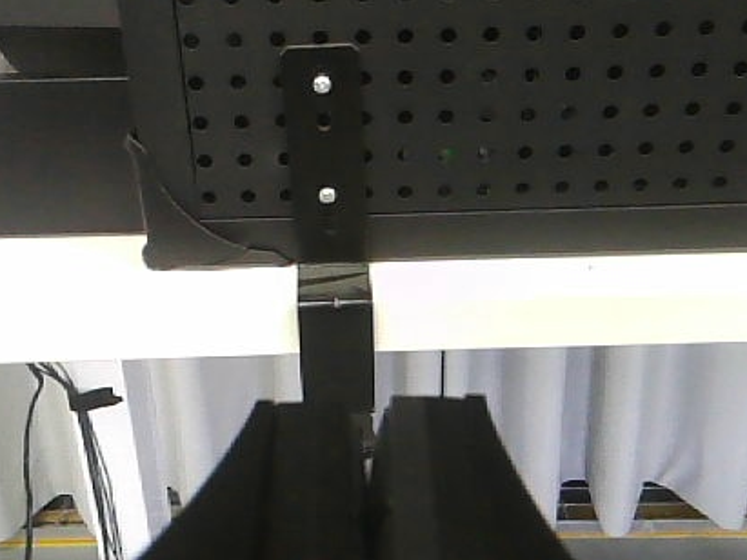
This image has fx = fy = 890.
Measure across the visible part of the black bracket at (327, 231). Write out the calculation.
Physical span ≈ 2.8 cm
Edge pixels: (297, 233), (364, 229)
Apparent span = √((364 − 297)² + (233 − 229)²) = 67 px
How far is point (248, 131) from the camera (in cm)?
34.9
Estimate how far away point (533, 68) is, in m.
0.340
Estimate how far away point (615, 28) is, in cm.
33.4
